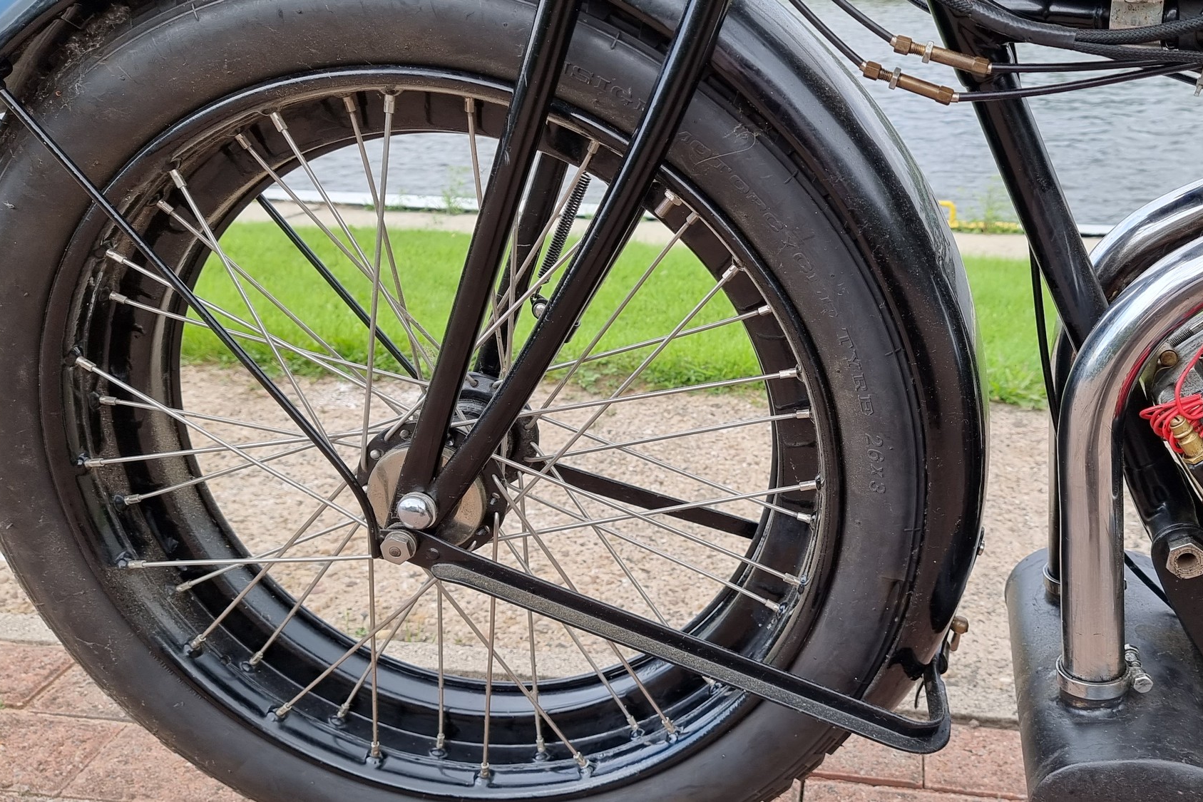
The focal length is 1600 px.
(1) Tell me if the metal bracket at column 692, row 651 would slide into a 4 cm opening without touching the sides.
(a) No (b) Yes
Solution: b
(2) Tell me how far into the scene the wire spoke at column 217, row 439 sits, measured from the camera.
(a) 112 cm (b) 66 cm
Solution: a
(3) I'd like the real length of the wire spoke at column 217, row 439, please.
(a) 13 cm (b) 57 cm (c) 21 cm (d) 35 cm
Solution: c
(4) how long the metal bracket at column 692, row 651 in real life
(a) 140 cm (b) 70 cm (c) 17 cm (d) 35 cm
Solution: d
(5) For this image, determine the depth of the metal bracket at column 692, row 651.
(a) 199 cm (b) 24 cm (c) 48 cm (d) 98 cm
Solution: d
